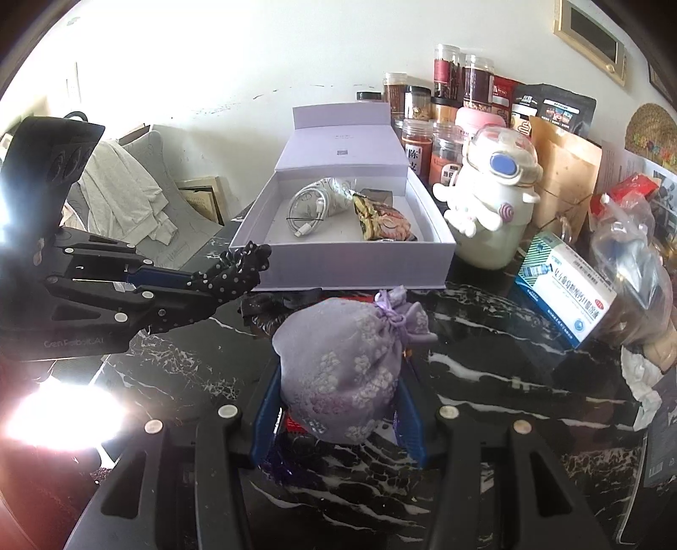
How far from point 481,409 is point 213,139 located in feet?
3.41

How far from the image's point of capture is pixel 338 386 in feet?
0.30

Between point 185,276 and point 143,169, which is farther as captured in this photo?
point 143,169

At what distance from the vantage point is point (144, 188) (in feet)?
2.27

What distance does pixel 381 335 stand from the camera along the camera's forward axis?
0.11 meters

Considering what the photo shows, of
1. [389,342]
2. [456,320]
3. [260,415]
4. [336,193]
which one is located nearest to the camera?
[260,415]

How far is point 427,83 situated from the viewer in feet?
1.47

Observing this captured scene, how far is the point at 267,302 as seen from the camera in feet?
0.87

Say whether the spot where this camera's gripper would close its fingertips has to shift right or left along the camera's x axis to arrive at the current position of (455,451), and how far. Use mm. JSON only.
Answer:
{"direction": "right", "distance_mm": 32}

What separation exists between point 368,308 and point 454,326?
0.16m

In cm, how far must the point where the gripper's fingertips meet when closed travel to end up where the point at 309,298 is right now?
14.5

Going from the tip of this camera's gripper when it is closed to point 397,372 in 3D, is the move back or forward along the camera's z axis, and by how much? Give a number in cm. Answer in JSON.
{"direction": "back", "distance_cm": 2.7}

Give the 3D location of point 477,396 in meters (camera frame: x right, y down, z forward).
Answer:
(0.119, 0.088, 0.184)

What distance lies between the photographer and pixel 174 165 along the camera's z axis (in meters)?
0.88

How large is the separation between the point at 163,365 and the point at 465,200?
35.4 cm

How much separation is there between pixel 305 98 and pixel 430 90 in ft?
1.13

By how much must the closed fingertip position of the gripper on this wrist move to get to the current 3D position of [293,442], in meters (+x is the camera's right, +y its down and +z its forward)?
(-0.033, 0.076, 0.041)

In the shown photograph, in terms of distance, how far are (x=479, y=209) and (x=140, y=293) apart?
0.28 metres

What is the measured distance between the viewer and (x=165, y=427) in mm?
63

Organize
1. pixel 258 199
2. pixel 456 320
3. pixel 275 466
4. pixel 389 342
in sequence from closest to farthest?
pixel 389 342 < pixel 275 466 < pixel 456 320 < pixel 258 199

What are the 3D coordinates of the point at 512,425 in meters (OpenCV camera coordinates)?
(0.058, 0.044, 0.063)

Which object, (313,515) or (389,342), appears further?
(313,515)

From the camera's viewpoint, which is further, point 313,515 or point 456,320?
point 456,320

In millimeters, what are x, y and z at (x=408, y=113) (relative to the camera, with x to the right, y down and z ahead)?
(160, -400, 465)

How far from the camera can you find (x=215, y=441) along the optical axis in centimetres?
6.0

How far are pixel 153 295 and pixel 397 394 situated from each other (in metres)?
0.14

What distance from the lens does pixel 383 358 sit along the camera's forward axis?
0.335ft
